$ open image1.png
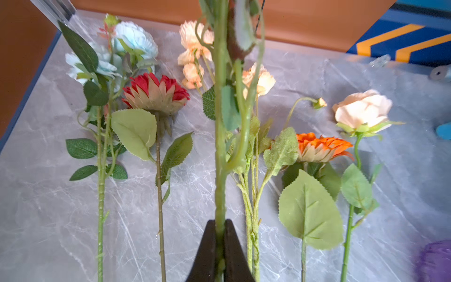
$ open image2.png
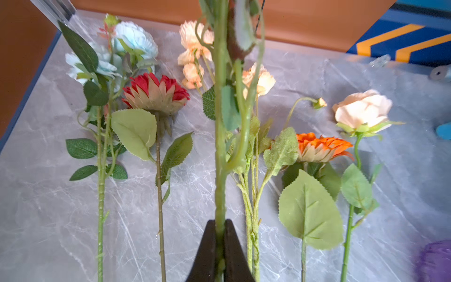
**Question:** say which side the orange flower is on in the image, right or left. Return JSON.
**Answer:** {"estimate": "right"}

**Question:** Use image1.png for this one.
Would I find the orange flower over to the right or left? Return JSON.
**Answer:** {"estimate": "right"}

